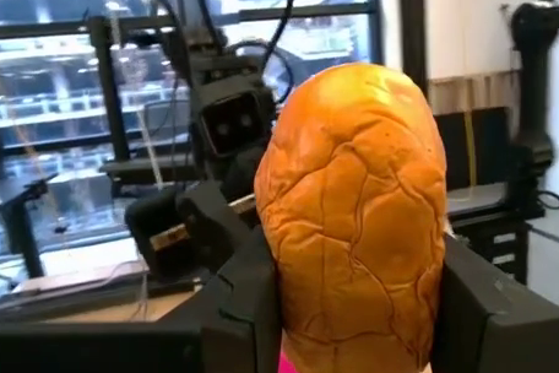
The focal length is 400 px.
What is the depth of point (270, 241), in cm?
8.6
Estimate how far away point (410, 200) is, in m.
0.079
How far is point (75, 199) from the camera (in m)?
2.837
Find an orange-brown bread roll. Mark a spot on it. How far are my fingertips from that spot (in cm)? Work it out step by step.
Where the fingertips would meet: pixel (336, 243), depth ≈ 11.0 cm
Orange-brown bread roll: pixel (351, 255), depth ≈ 8.0 cm
Ahead = object depth − fingertip depth = 8.0 − 11.0 = -3.0 cm
Right of the fingertips ≈ 0.0 cm
Down from the fingertips ≈ -0.3 cm
Total distance = √(ahead² + right² + down²) = √((-3.0)² + 0.0² + (-0.3)²) = 3.0 cm
